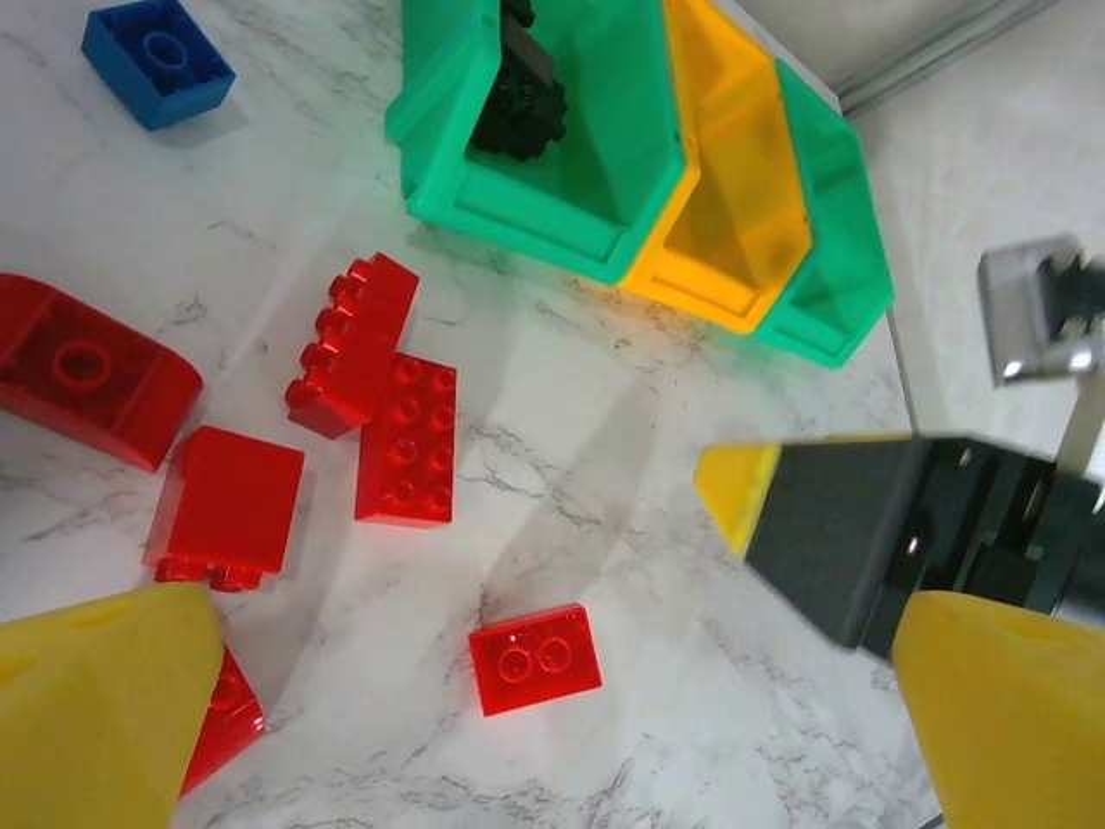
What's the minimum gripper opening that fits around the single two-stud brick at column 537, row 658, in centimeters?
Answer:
3.4 cm.
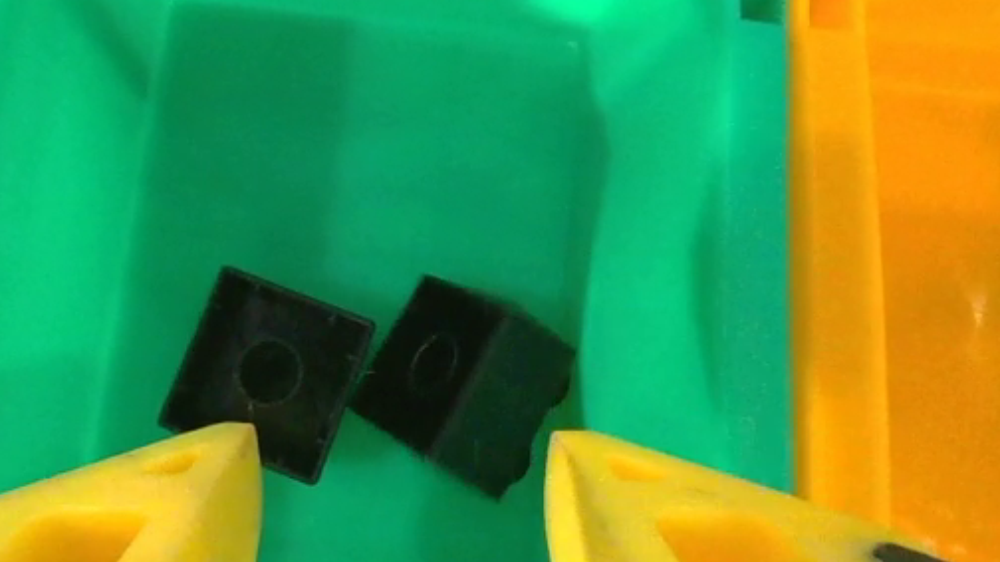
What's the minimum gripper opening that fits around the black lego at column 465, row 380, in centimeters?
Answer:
3.4 cm.
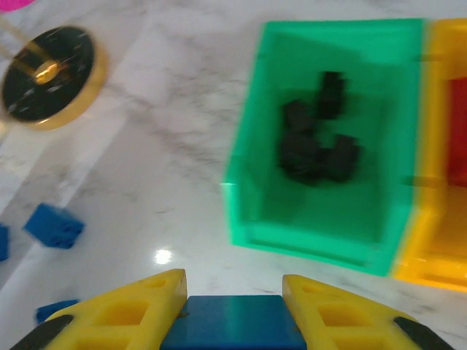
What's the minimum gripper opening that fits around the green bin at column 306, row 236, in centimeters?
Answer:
11.4 cm.
